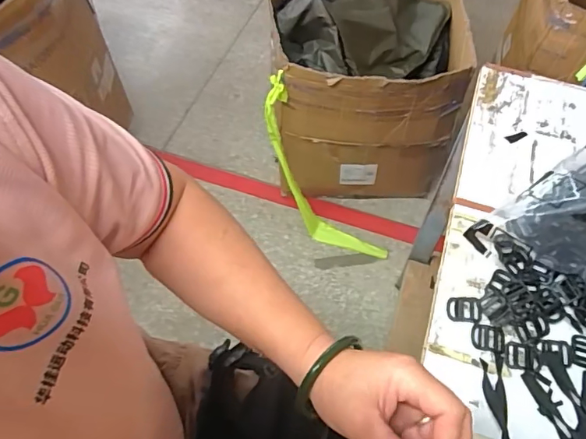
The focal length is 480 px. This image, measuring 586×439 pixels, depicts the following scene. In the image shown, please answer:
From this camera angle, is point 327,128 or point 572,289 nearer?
point 572,289

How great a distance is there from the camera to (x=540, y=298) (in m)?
0.500

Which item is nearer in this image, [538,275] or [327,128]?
[538,275]

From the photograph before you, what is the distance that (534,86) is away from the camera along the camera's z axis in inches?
26.36

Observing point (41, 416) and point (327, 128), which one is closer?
point (41, 416)

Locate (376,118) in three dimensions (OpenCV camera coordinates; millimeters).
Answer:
(198, -238, 1098)

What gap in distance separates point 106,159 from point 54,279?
0.312 ft

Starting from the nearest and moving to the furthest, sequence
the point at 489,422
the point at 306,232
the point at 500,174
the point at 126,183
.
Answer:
the point at 126,183 → the point at 489,422 → the point at 500,174 → the point at 306,232

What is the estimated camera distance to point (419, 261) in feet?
3.667

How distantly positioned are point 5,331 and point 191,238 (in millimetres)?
169

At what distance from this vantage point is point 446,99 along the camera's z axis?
3.489 feet

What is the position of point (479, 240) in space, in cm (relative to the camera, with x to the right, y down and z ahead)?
(21.7, 2.4, 53.9)

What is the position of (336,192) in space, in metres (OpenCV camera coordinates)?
(0.129, -0.080, 1.395)

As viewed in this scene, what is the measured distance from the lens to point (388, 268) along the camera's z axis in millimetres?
1324

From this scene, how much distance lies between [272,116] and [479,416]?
815 mm

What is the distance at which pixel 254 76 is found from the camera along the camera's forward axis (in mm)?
1702

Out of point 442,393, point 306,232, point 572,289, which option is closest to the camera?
point 442,393

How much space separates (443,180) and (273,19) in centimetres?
55.1

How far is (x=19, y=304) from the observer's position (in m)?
0.247

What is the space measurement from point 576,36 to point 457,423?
108.3 cm

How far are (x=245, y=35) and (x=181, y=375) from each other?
1.537 m

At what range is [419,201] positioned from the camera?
1419 mm

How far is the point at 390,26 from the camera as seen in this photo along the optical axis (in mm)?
1167
